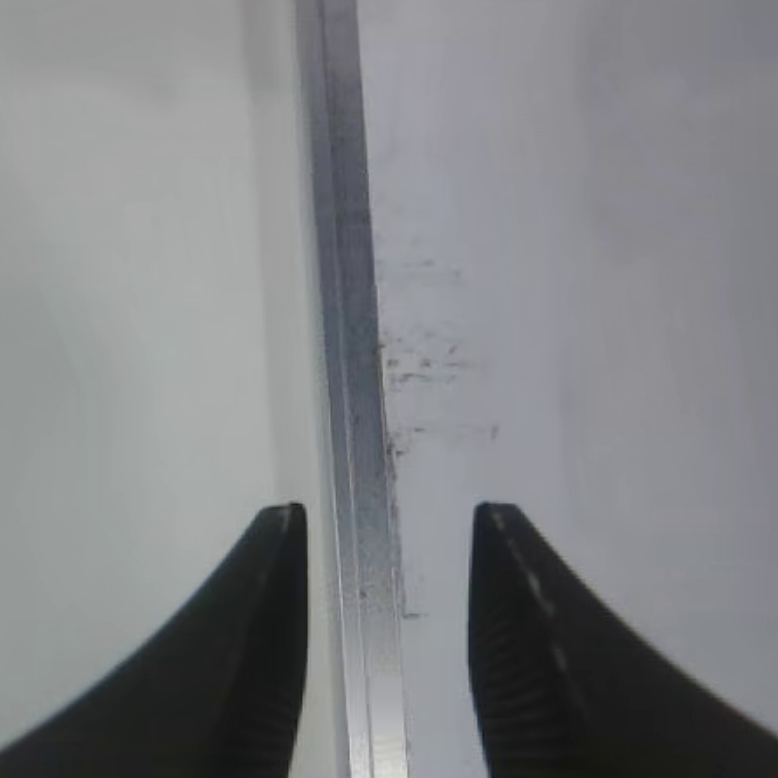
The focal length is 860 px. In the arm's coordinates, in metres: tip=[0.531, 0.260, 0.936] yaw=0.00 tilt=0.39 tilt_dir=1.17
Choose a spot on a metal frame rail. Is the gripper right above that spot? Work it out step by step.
Metal frame rail: at (348, 389)
Spot straight below the gripper: (312, 451)
Error right in the picture ≈ 0.010 m
Error up in the picture ≈ 0.019 m
Picture right, in the arm's axes = (cos(yaw), sin(yaw)) = (cos(0.00), sin(0.00)) = (1.000, 0.000)
Picture up, in the arm's axes = (-sin(yaw), cos(yaw)) = (0.000, 1.000)
Move = error right * picture right + error up * picture up = 0.010 * (1.000, 0.000) + 0.019 * (0.000, 1.000) = (0.010, 0.019) m
Target = tip + move = (0.531, 0.260) + (0.010, 0.019) = (0.541, 0.279) m
Length of the move = sqrt(0.010^2 + 0.019^2) = 0.021 m
Lined up (within 0.02 m)? 0.021 >= 0.02, so no
